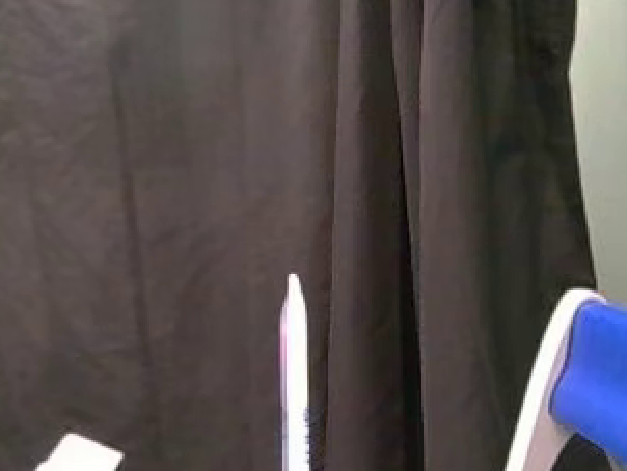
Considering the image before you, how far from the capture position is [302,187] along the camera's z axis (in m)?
1.15

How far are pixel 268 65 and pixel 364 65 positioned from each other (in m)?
0.20

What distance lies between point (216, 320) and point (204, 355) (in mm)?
60

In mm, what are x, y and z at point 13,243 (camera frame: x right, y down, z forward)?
(-498, 13, 1324)

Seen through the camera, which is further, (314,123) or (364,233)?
(314,123)

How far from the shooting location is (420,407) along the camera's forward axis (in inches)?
41.55

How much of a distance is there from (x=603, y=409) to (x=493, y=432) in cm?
46.4

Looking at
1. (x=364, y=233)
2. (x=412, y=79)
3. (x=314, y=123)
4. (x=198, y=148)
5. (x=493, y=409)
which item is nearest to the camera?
(x=493, y=409)

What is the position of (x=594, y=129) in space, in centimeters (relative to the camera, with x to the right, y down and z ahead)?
(43.3, -16.1, 131.8)

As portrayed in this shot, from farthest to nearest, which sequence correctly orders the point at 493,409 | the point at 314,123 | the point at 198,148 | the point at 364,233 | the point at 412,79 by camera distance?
the point at 198,148
the point at 314,123
the point at 364,233
the point at 412,79
the point at 493,409

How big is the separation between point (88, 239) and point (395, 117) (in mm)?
545

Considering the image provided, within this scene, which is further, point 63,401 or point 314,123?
point 63,401

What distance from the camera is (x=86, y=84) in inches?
50.21

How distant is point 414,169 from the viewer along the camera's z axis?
966 millimetres

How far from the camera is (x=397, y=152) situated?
104.2 centimetres

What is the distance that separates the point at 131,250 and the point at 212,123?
0.24 meters

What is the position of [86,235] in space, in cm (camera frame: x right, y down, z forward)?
(-36.4, 0.0, 129.0)

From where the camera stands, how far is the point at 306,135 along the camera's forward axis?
45.27 inches

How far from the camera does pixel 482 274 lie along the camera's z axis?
891mm

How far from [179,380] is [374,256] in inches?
16.21

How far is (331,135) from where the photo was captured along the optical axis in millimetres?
1123

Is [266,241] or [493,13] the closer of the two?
[493,13]

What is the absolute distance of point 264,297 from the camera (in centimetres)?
119.0
